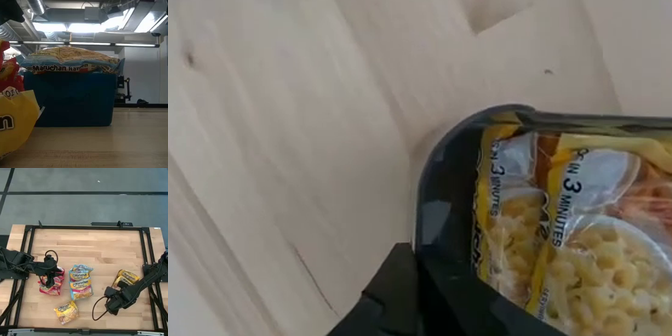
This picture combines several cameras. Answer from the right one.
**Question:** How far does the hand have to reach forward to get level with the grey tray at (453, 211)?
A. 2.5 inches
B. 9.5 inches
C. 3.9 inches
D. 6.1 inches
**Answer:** A

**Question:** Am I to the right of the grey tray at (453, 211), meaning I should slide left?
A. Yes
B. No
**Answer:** B

